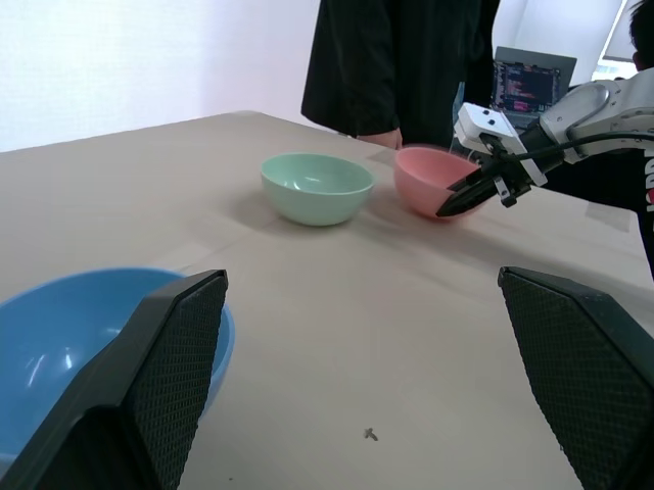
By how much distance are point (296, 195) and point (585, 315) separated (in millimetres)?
351

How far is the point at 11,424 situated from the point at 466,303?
1.062 ft

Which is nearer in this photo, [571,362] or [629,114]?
[571,362]

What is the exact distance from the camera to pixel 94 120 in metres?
0.800

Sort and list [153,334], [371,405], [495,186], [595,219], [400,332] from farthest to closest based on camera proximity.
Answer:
[595,219] > [495,186] > [400,332] > [371,405] > [153,334]

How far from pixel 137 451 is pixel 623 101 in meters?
0.440

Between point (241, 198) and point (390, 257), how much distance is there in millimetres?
211

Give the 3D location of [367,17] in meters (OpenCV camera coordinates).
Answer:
(0.079, -0.451, 0.782)

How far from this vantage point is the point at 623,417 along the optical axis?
0.062 m

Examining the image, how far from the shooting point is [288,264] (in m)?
0.386

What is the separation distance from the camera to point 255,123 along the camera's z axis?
34.30 inches

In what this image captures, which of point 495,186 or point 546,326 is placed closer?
point 546,326

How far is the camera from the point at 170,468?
67mm

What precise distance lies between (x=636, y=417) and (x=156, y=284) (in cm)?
25.9

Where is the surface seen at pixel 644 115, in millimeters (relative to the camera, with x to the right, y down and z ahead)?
(270, -112, 337)

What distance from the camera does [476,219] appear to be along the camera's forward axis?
52.0 centimetres

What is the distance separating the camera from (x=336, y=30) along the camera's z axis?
811mm

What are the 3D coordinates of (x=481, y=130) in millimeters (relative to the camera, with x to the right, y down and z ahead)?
(143, -108, 370)

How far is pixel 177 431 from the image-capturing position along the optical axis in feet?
0.231

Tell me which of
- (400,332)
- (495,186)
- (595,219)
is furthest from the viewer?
(595,219)

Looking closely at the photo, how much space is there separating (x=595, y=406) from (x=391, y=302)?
0.280m

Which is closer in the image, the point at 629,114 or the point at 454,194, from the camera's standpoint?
the point at 629,114

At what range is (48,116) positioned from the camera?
2.380 feet
